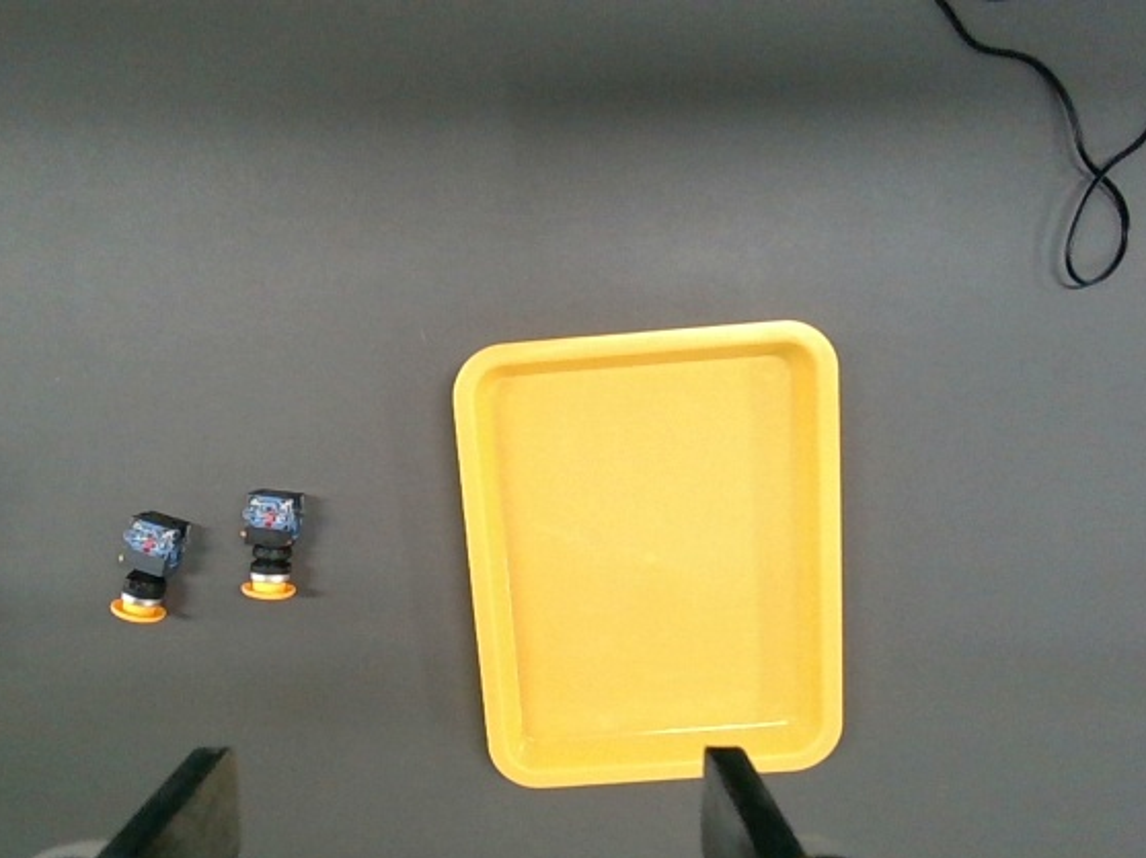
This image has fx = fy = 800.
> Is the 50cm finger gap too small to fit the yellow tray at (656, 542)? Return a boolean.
False
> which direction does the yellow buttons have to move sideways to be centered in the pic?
Right
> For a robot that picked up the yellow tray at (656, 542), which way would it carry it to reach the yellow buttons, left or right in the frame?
Left
